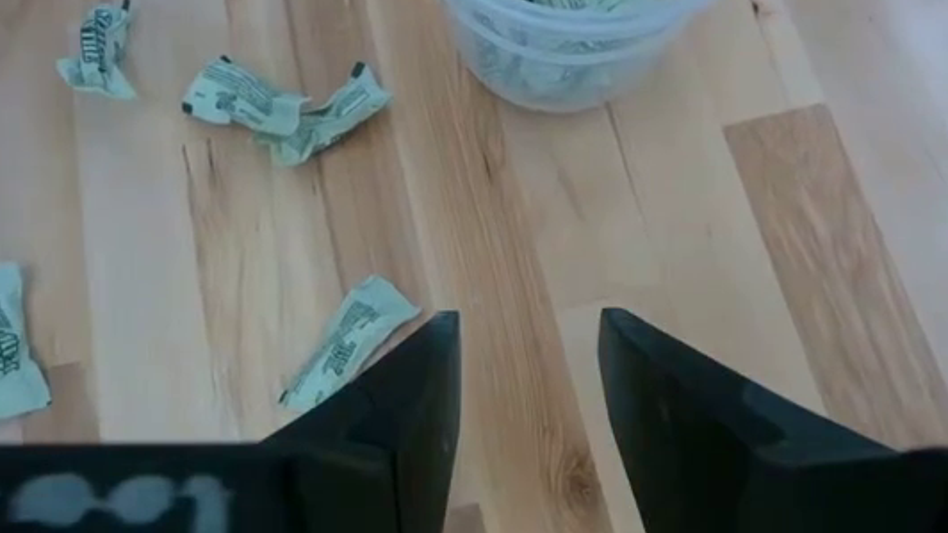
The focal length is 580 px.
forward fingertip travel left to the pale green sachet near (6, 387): 3.2 in
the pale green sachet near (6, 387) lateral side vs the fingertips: Left
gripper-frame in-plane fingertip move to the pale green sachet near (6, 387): 7.3 in left / 2.7 in down
